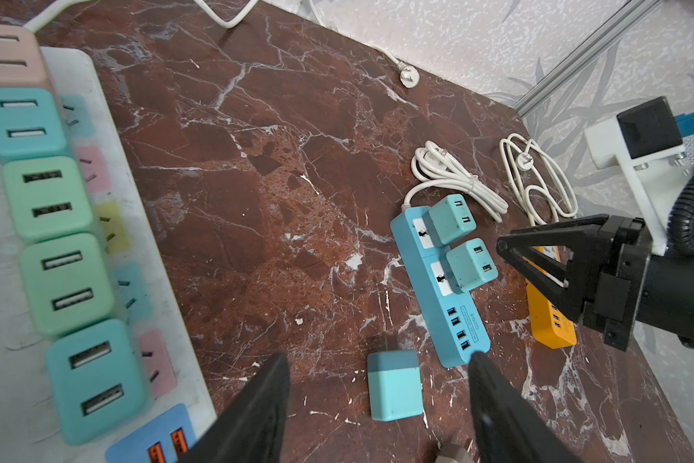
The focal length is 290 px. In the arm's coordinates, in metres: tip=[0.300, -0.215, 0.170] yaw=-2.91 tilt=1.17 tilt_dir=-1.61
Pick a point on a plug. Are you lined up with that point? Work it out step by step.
Plug: at (94, 369)
Where the gripper would land, going straight down: (261, 398)
Error right in the image ~ -0.086 m
Error up in the image ~ 0.003 m
Image right, in the arm's axes = (cos(yaw), sin(yaw)) = (cos(-2.91), sin(-2.91)) = (-0.973, -0.230)
Image up, in the arm's axes = (-sin(yaw), cos(yaw)) = (0.230, -0.973)
Move = error right * image right + error up * image up = -0.086 * (-0.973, -0.230) + 0.003 * (0.230, -0.973) = (0.084, 0.017) m
Goal = tip + move = (0.300, -0.215) + (0.084, 0.017) = (0.384, -0.198) m
Length of the move = sqrt(0.084**2 + 0.017**2) = 0.086 m
Lined up (within 0.02 m)? 0.086 >= 0.02, so no
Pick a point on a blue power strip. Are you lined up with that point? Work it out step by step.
Blue power strip: at (458, 333)
Where the gripper would land, going straight down: (261, 398)
Error right in the image ~ 0.174 m
Error up in the image ~ 0.055 m
Image right, in the arm's axes = (cos(yaw), sin(yaw)) = (cos(-2.91), sin(-2.91)) = (-0.973, -0.230)
Image up, in the arm's axes = (-sin(yaw), cos(yaw)) = (0.230, -0.973)
Move = error right * image right + error up * image up = 0.174 * (-0.973, -0.230) + 0.055 * (0.230, -0.973) = (-0.157, -0.094) m
Goal = tip + move = (0.300, -0.215) + (-0.157, -0.094) = (0.143, -0.309) m
Length of the move = sqrt((-0.157)**2 + (-0.094)**2) = 0.183 m
Lined up (within 0.02 m)? 0.183 >= 0.02, so no
